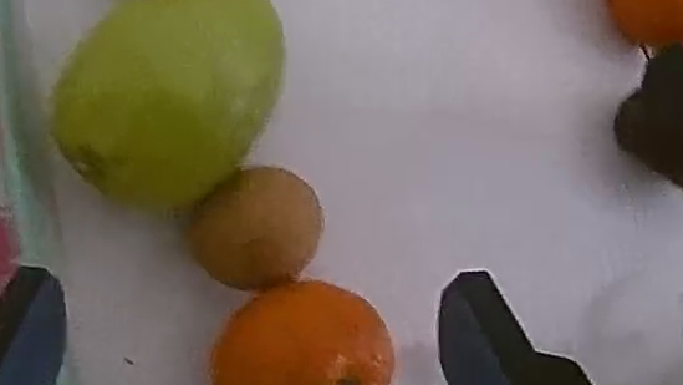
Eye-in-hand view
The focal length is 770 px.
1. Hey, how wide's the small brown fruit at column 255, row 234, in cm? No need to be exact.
Around 3 cm, I'd say.
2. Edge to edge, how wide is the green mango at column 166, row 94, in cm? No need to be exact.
Probably around 5 cm.
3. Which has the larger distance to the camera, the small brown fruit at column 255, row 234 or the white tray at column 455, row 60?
It's the white tray.
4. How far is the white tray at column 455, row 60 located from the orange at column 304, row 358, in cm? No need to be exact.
Looks like 9 cm.
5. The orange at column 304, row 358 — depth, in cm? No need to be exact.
That's 13 cm.
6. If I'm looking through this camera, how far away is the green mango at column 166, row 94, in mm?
The camera is 136 mm from the green mango at column 166, row 94.
